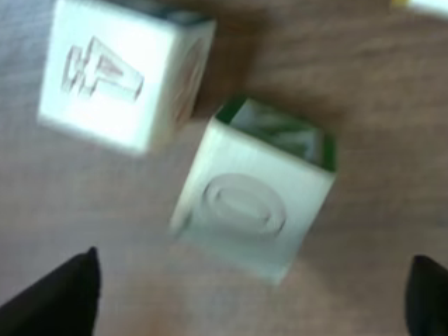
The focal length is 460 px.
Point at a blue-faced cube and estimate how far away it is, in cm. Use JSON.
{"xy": [131, 42], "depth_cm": 9.7}
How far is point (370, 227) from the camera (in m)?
0.130
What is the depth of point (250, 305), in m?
0.144
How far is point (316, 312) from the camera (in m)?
0.140
